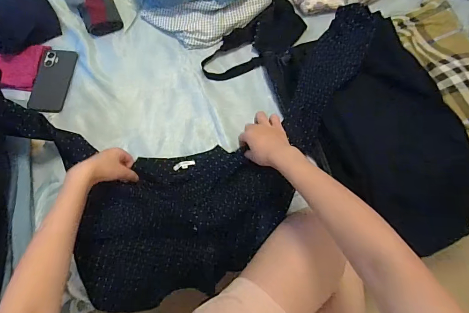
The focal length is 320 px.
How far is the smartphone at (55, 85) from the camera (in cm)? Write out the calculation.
Edge pixels: (62, 50), (43, 112)
True size across the line of sight ≈ 15.6 cm
Apparent size = √((62 − 43)² + (112 − 50)²) = 65 px
Depth = focal length × true size ÷ apparent size = 320 × 15.6 ÷ 65 = 76.8 cm
